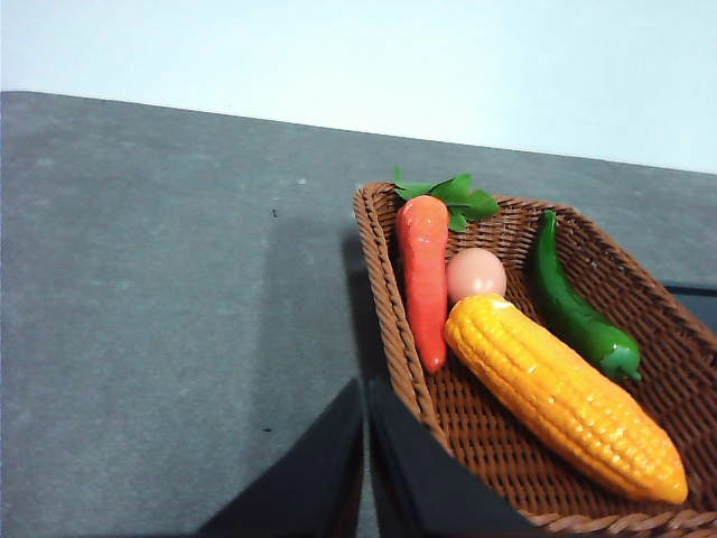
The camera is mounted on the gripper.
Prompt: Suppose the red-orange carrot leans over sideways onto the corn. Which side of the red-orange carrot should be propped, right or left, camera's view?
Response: right

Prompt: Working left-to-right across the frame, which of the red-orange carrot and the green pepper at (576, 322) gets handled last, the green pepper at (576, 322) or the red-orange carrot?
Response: the green pepper

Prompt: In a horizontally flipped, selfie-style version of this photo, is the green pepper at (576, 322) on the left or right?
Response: left

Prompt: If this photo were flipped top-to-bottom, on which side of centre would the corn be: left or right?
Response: right

